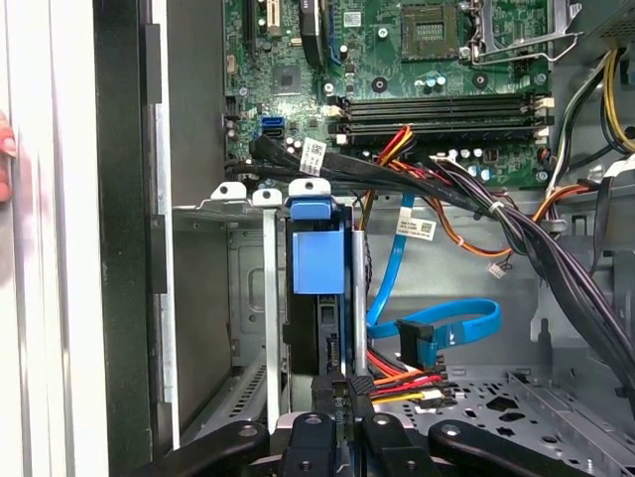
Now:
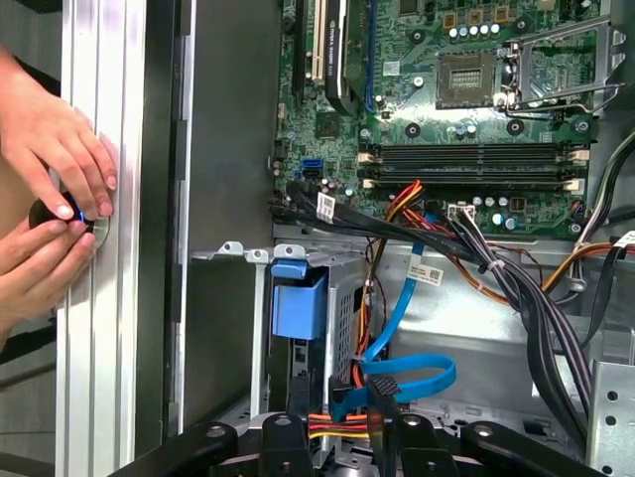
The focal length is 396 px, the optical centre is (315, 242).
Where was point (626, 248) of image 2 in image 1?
[618, 177]
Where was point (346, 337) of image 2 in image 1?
hidden
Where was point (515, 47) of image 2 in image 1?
[475, 0]
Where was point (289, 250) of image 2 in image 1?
[309, 186]
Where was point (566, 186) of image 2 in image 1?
[537, 132]
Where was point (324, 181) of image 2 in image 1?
[289, 140]
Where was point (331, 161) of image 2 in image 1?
[293, 120]
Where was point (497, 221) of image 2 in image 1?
[473, 172]
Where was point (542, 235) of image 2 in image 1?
[512, 185]
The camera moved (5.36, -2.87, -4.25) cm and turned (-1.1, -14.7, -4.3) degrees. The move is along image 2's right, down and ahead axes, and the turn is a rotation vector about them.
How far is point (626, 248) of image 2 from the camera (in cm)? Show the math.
Same point in image 1: (618, 177)
Lens distortion: small
Corrected for the turn = (618, 177) rotated by (1.1, 14.7, 4.3) degrees = (832, 183)
Parallax in x = 832 - 626 = 206 px
Pixels from centre = 832 - 315 = 517 px
Depth = (focal length * move right - pixels from centre * move ahead) / parallax = (396 * 5.36 - 517 * (-4.25)) / 206 = (2122.56 - (-2197.25)) / 206 = 4319.81 / 206 = 21.0 cm
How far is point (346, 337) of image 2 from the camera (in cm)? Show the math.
Same point in image 1: hidden, so can't triangulate
Depth: about 24.3 cm
